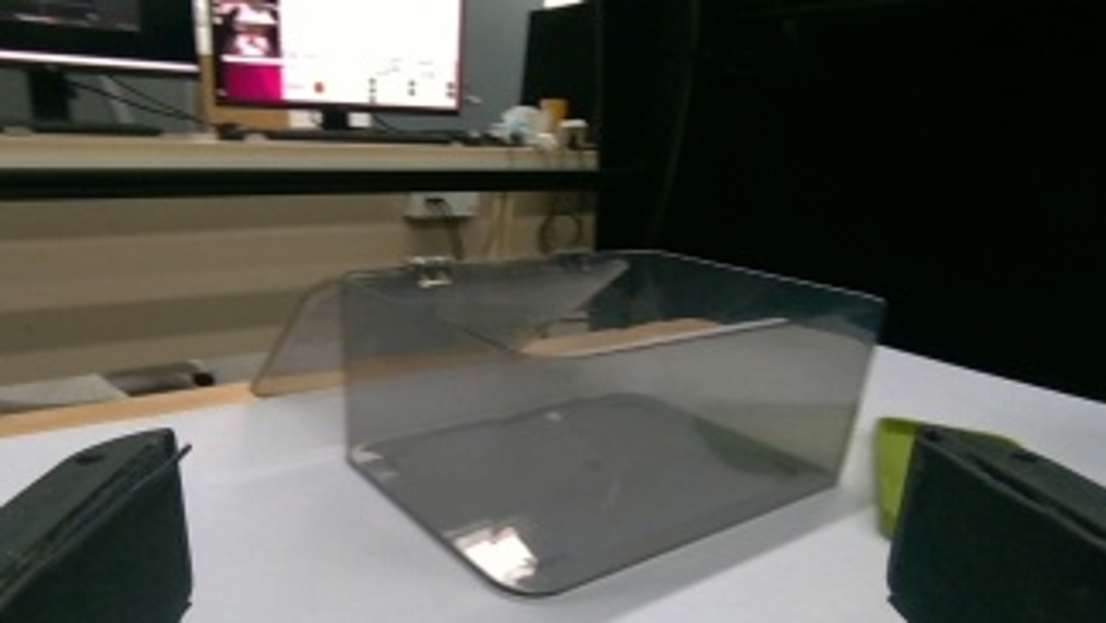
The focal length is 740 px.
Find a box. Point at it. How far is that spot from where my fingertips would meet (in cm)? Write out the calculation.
Where the fingertips would meet: at (524, 453), depth ~ 11.2 cm
Box: at (604, 412), depth ~ 26.5 cm
Forward = object depth - fingertip depth = 26.5 - 11.2 = 15.3 cm
Right of the fingertips ~ 4.3 cm
Down from the fingertips ~ -0.6 cm
Straight-line distance = sqrt(forward**2 + right**2 + down**2) = sqrt(15.3**2 + 4.3**2 + (-0.6)**2) = 15.9 cm
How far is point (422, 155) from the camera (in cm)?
158.2
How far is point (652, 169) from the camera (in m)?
1.534
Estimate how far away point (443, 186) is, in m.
1.326
